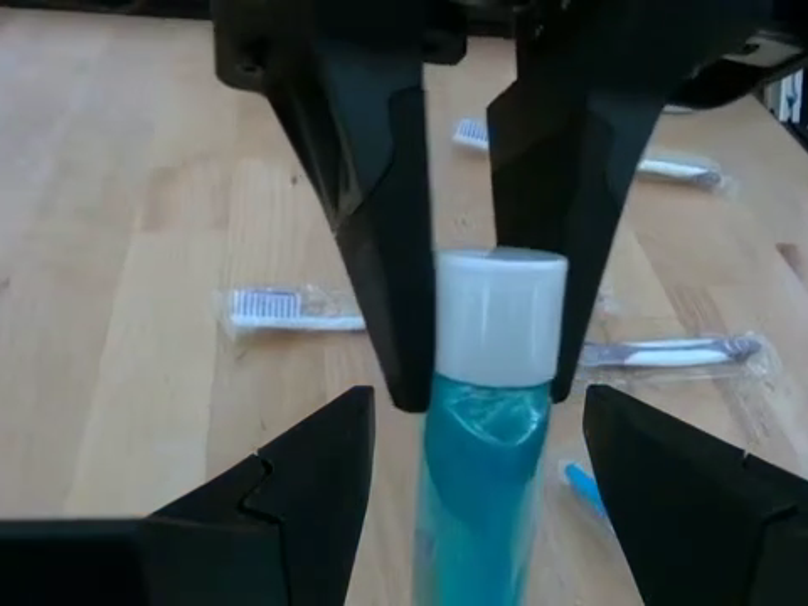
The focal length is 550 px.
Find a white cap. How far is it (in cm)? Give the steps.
Location: (502, 283)
Edges: (436, 317), (561, 317)
Apparent span = 561 - 436 = 125 px
Actual span ≈ 2.0 cm
Distance from the camera = focal length * actual span / apparent span = 550 * 2.0 / 125 = 8.8 cm
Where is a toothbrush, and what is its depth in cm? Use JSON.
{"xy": [682, 170], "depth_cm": 36.2}
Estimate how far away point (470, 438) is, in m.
0.086
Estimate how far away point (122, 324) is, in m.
0.241
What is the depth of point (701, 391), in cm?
26.1
